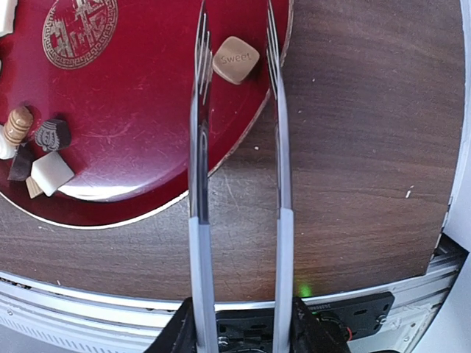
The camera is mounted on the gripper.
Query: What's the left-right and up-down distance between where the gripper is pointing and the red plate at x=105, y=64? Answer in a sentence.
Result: The move is 95 mm to the left and 99 mm up.
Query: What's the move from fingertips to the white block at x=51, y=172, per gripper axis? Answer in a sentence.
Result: It's 138 mm to the left, 30 mm up and 72 mm forward.
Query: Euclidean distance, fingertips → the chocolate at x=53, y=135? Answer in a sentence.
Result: Distance is 167 mm.
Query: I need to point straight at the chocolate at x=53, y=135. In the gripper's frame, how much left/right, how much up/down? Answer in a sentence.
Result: To center the chocolate at x=53, y=135 on the tool axis, the gripper moves 135 mm to the left and 55 mm up.
